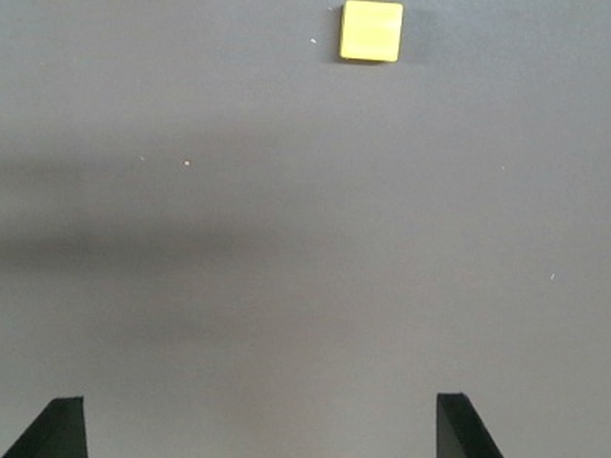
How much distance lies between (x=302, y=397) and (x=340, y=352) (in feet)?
0.225

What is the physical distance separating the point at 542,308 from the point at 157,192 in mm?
415

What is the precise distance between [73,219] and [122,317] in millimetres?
118

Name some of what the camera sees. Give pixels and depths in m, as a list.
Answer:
- yellow block (371, 33): 0.515 m

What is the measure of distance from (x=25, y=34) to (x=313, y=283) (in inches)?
14.76

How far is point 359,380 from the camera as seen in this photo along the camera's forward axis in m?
0.658

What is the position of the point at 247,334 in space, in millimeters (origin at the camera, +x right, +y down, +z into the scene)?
(-63, 112, 644)

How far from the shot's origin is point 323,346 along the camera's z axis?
64.7cm

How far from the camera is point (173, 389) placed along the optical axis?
2.188ft

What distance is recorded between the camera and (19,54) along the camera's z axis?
56.1 centimetres

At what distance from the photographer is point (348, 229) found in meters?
0.607

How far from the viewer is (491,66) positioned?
0.556m

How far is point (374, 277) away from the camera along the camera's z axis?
62.1 cm

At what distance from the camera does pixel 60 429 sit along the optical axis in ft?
0.454

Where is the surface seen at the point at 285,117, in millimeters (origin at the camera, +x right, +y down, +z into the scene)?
(-20, -109, 574)

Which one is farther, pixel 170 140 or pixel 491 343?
pixel 491 343

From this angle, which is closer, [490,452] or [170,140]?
[490,452]

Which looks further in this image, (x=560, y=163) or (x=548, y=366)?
(x=548, y=366)
